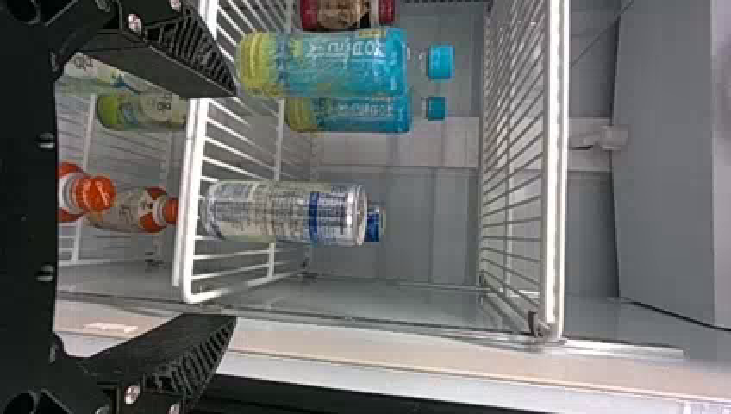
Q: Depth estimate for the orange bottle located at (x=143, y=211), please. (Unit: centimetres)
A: It's about 49.9 centimetres away.
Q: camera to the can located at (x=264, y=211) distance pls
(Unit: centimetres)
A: 30.6 centimetres from the camera.
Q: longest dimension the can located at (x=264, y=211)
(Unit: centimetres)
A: I'd guess 14.2 centimetres.
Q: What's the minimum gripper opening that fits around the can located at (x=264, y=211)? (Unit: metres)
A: The can located at (x=264, y=211): about 0.051 metres.
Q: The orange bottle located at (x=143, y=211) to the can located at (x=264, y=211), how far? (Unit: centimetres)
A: About 29.1 centimetres, straight-line.
